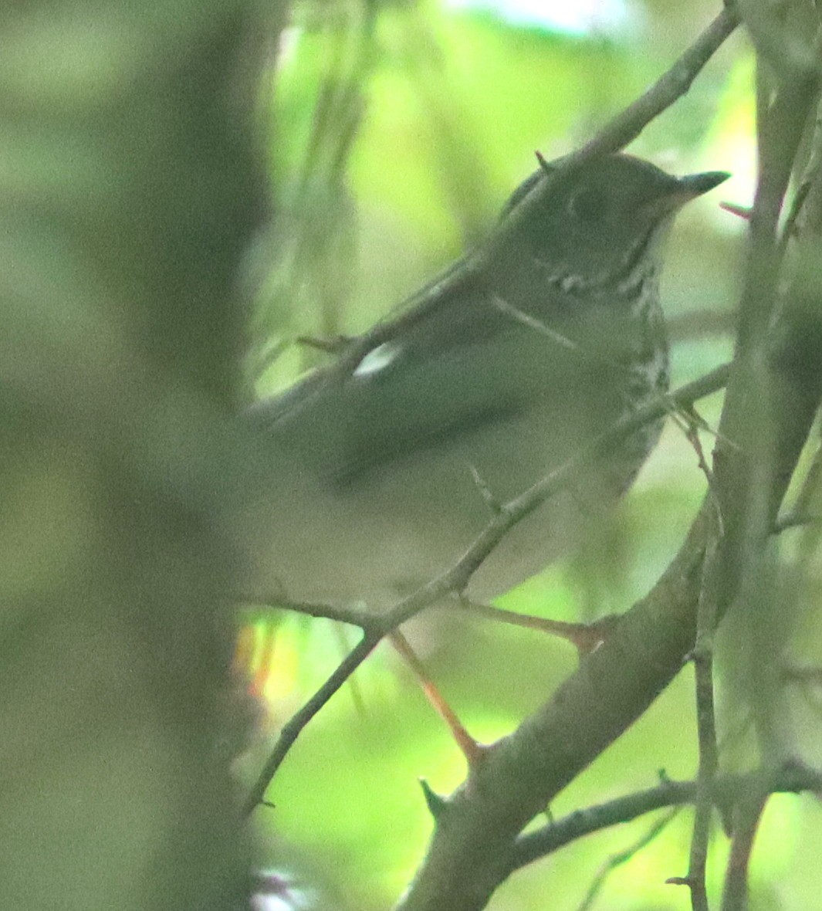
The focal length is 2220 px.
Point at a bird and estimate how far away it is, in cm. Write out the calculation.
Location: (477, 397)
Edge pixels: (280, 594), (710, 171)
Size in the image = sqrt((710 - 280)**2 + (594 - 171)**2) = 603 px
True size ~ 14.3 cm
Depth = focal length * true size / size in the image = 2220 * 14.3 / 603 = 52.6 cm
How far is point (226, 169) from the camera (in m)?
0.340
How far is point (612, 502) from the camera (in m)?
0.509
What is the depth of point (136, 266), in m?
0.336
